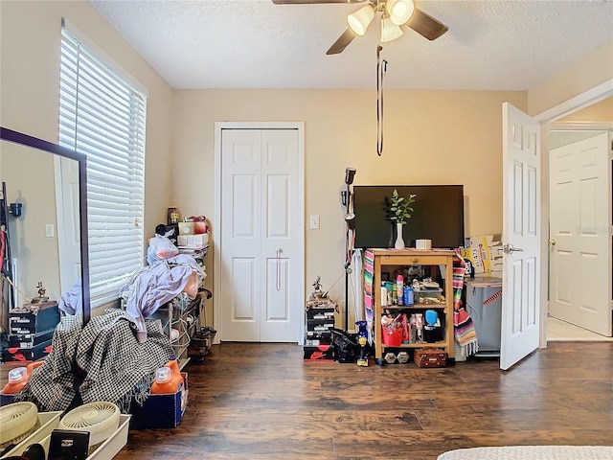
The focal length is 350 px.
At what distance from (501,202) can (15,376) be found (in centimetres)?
385

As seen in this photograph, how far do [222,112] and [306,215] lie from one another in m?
1.29

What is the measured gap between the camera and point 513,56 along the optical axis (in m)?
2.73

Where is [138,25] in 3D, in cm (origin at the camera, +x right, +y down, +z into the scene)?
(-111, -135, 233)

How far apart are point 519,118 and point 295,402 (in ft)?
9.15

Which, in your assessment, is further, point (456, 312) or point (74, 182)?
point (456, 312)

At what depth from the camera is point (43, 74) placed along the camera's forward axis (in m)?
1.77

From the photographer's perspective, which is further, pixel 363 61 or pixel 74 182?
pixel 363 61

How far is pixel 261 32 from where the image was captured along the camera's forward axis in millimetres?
2387

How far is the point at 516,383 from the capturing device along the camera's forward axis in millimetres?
2525

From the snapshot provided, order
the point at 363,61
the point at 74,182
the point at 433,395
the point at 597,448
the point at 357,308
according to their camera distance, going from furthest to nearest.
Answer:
the point at 357,308, the point at 363,61, the point at 433,395, the point at 74,182, the point at 597,448

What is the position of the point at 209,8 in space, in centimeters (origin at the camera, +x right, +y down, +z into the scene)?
(-59, -134, 213)

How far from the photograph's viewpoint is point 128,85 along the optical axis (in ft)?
8.55

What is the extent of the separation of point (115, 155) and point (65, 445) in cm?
176

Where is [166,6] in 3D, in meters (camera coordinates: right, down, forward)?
(-0.85, -1.35, 2.13)

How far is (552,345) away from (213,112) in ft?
12.9

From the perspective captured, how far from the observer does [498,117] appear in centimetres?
346

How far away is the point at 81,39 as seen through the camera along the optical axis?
204 cm

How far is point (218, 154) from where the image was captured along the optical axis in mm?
3404

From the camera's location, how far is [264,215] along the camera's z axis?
134 inches

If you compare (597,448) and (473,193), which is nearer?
(597,448)

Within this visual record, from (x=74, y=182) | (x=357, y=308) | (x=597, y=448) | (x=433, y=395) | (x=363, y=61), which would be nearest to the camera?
(x=597, y=448)

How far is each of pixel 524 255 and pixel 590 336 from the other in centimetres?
145
